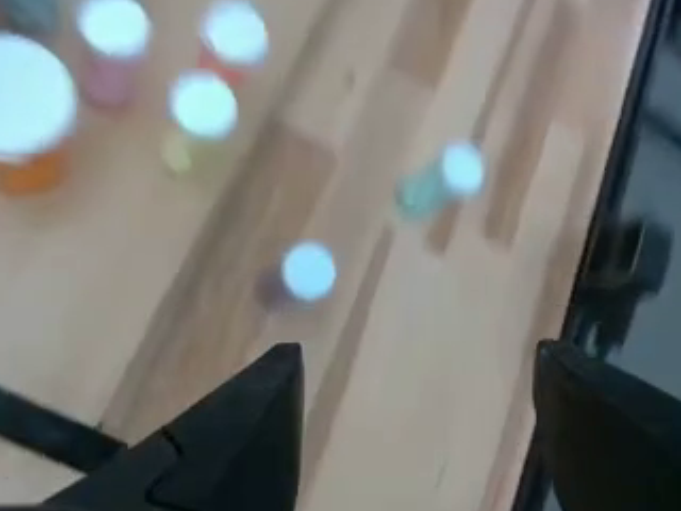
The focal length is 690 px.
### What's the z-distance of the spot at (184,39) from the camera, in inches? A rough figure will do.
Roughly 14 in.

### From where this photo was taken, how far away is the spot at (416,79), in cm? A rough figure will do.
Roughly 45 cm.

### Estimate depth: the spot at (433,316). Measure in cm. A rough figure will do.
Roughly 42 cm.

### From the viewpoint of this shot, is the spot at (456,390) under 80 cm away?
Yes.

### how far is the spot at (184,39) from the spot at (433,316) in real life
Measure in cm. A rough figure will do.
Roughly 21 cm.

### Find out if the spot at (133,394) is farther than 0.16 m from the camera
Yes.

